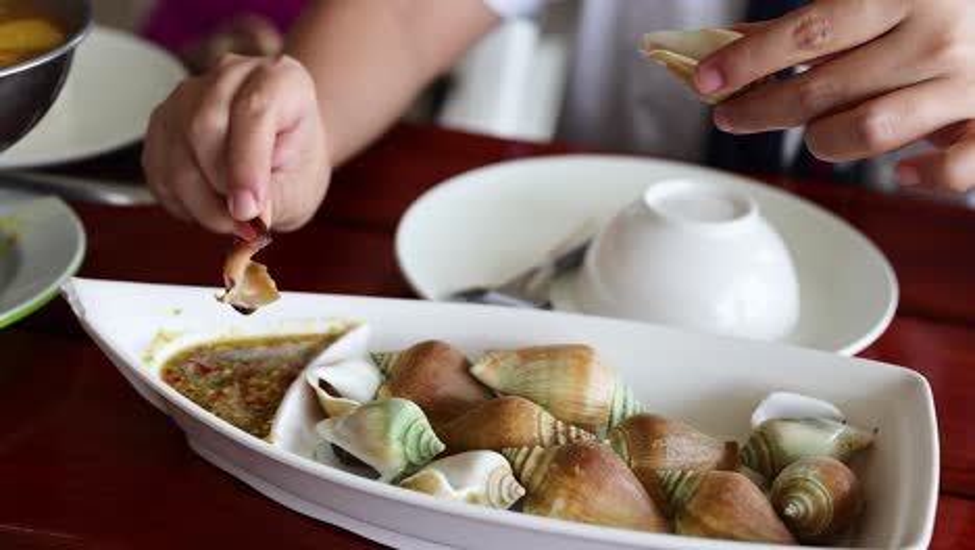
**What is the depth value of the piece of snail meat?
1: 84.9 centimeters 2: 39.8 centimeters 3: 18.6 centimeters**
1: 84.9 centimeters

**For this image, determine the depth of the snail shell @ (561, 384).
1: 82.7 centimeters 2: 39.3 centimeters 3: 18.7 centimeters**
1: 82.7 centimeters

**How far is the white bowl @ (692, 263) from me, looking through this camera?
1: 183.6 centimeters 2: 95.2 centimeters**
2: 95.2 centimeters

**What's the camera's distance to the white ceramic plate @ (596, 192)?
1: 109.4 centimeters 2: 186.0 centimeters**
1: 109.4 centimeters

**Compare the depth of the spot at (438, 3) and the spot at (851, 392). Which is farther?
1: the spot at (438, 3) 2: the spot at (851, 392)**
1: the spot at (438, 3)

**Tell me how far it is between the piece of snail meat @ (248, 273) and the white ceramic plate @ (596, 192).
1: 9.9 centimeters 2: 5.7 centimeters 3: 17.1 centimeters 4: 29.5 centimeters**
4: 29.5 centimeters

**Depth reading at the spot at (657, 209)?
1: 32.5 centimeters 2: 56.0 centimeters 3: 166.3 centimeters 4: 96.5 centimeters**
4: 96.5 centimeters

